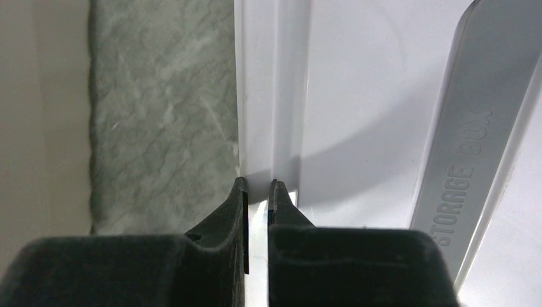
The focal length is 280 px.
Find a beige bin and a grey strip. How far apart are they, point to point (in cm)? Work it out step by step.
Beige bin: pixel (44, 50), depth ≈ 12.8 cm
Grey strip: pixel (499, 47), depth ≈ 13.1 cm
Offset in the image plane ≈ 21.5 cm
Depth offset = 13.1 − 12.8 = 0.3 cm
Straight-line distance = √(offset in the image plane² + depth offset²) = √(21.5² + 0.3²) = 21.5 cm
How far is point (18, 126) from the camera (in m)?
0.128
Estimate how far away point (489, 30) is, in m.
0.128
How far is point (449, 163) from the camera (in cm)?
15.8
